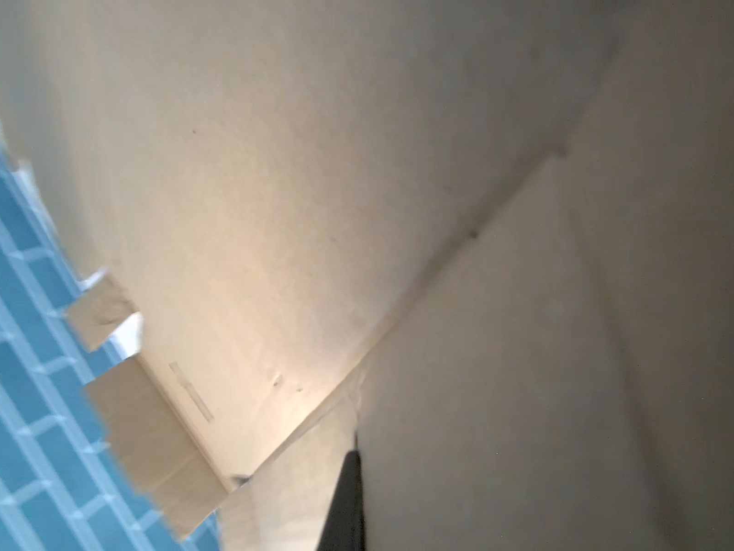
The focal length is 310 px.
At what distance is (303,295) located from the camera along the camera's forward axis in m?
0.094

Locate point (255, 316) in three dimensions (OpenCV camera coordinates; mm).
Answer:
(-43, 15, 117)

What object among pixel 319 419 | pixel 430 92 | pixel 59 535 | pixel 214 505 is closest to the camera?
pixel 430 92

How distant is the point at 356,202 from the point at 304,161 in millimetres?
16

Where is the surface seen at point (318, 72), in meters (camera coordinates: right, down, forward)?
(-0.010, -0.037, 0.062)

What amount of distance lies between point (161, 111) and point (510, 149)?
0.103 meters

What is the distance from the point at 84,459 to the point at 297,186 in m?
0.611

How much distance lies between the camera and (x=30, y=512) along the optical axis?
0.395 metres

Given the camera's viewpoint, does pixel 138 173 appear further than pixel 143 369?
No

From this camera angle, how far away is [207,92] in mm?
82

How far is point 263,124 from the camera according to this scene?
7.5 cm

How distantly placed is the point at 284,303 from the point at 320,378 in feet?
0.092

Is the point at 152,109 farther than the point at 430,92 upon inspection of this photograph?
Yes

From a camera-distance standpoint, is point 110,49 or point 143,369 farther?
point 143,369

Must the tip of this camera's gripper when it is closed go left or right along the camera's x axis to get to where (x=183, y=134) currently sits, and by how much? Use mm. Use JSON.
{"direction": "left", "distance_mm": 53}

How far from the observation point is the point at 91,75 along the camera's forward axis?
119mm

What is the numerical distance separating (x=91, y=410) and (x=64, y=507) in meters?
0.119

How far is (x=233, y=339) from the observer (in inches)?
5.48

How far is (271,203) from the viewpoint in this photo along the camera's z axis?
0.084 meters

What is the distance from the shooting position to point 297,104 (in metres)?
0.068

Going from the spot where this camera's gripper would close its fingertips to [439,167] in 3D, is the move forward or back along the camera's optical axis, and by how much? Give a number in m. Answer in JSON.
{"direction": "back", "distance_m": 0.036}

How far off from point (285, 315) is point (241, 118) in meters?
0.056

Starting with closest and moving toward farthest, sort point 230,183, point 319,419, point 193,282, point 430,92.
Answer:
point 430,92
point 230,183
point 319,419
point 193,282

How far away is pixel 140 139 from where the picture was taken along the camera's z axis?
0.375 ft

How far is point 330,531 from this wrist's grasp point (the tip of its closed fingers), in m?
0.030

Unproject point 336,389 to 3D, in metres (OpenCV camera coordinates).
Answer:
(-0.010, 0.036, 0.104)

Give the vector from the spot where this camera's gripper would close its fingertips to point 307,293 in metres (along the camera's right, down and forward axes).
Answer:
(-0.015, -0.049, 0.000)
